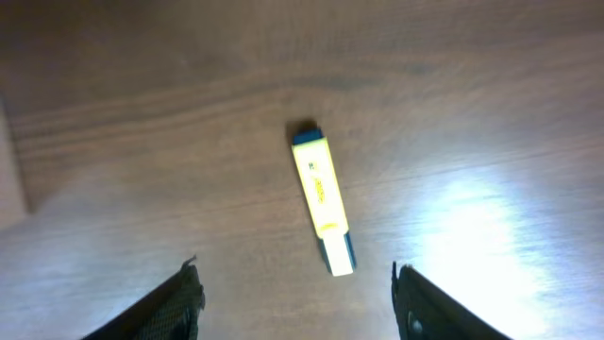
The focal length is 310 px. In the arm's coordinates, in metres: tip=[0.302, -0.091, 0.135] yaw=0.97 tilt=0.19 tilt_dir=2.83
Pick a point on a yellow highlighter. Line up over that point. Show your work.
Yellow highlighter: pixel (311, 147)
Going straight down, the gripper lands at: (310, 171)
Error right in the image: about 0.001 m
Error up in the image: about 0.018 m
Image right, in the arm's axes = (cos(yaw), sin(yaw)) = (cos(0.97), sin(0.97)) = (0.565, 0.825)
Image up, in the arm's axes = (-sin(yaw), cos(yaw)) = (-0.825, 0.565)
Move = error right * image right + error up * image up = 0.001 * (0.565, 0.825) + 0.018 * (-0.825, 0.565) = (-0.014, 0.011) m
Target = tip + move = (0.302, -0.091) + (-0.014, 0.011) = (0.288, -0.080) m
Distance to move = sqrt((-0.014)^2 + 0.011^2) = 0.018 m
Lined up before moving (within 0.02 m)? 0.018 < 0.02, so yes
